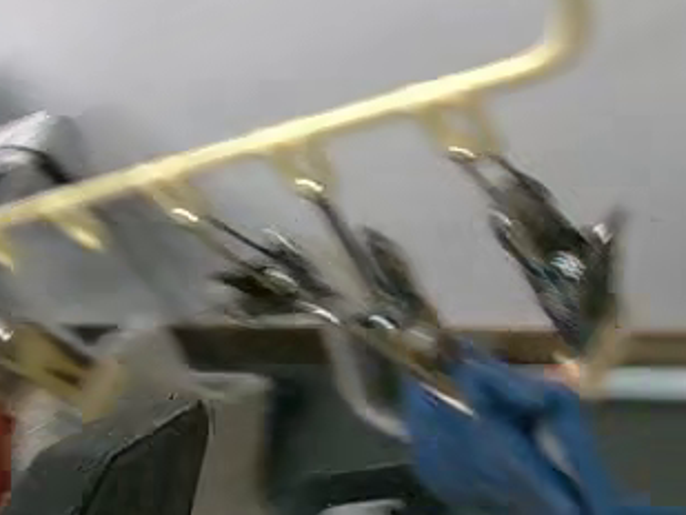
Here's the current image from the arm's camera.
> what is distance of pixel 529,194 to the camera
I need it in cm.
18.2 centimetres.
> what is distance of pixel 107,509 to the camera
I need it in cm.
7.6 centimetres.
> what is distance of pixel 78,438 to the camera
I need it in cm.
8.8 centimetres.
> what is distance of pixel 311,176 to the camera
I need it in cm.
18.7 centimetres.
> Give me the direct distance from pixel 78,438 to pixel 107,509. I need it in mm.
They're about 14 millimetres apart.
